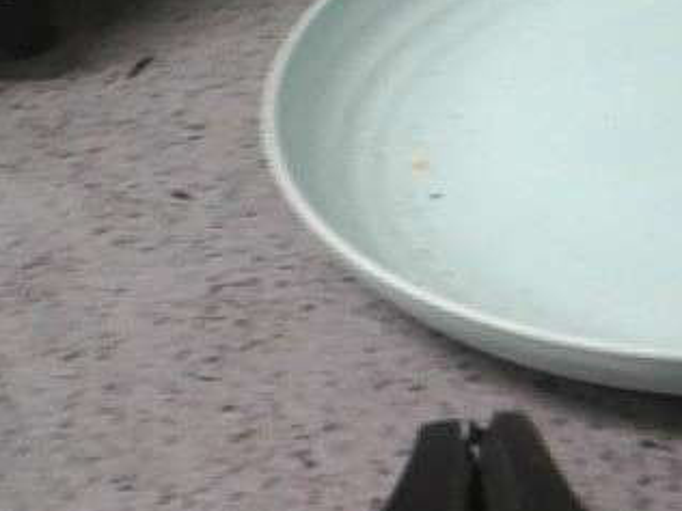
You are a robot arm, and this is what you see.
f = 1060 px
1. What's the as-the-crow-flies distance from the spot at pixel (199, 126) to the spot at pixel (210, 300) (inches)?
approx. 2.8 inches
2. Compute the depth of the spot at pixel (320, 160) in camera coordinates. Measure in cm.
approx. 23.3 centimeters
